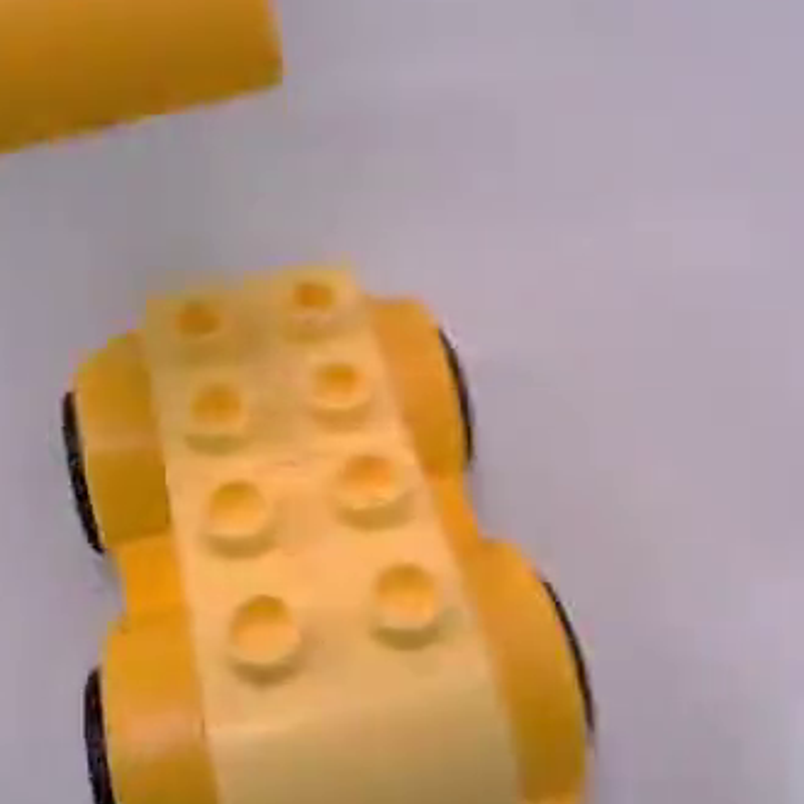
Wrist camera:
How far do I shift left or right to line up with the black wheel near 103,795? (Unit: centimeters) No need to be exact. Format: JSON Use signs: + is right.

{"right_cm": -3}

